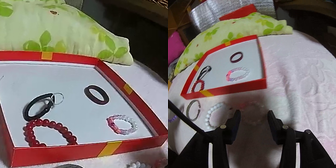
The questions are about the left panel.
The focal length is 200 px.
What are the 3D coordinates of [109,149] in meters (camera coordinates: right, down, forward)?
(0.035, 0.082, 0.244)

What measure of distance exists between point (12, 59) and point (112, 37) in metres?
0.331

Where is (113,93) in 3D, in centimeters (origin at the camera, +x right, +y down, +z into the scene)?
(6.4, 1.7, 42.2)

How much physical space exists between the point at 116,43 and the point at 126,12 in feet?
2.290

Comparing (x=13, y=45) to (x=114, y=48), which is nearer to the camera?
(x=13, y=45)

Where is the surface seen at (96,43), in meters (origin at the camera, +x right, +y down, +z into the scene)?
(0.040, -0.117, 0.558)

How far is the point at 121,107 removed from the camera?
378 mm

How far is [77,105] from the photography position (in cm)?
32.8

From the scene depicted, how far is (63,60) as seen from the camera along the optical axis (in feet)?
1.512

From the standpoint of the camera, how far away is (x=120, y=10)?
117.6cm

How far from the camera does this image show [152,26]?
3.565 ft

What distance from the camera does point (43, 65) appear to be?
42.2cm

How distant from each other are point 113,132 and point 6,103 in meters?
0.171

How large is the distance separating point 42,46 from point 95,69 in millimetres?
144

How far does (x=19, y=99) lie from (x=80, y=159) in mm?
135

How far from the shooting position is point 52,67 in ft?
1.400

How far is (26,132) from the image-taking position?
0.231m

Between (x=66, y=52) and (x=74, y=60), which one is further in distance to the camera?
(x=66, y=52)

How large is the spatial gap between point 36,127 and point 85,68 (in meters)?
0.263

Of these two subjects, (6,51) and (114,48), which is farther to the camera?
(114,48)

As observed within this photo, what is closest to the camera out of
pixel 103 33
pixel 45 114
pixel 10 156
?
pixel 10 156

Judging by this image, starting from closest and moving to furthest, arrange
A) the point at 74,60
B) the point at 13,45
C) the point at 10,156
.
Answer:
1. the point at 10,156
2. the point at 13,45
3. the point at 74,60

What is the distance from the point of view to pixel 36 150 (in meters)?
0.187
